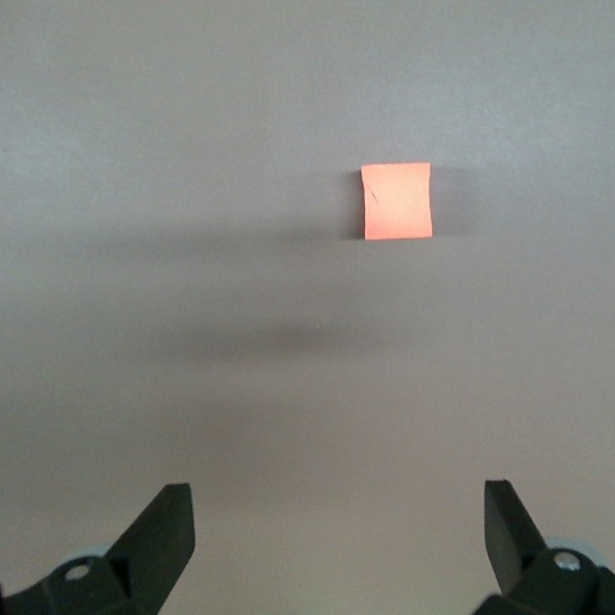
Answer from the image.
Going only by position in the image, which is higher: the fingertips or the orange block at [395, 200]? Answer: The orange block at [395, 200]
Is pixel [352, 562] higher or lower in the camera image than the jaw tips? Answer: Lower
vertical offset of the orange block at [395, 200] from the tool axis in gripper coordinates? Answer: Up: 123mm
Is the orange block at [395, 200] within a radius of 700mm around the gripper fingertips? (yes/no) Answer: Yes
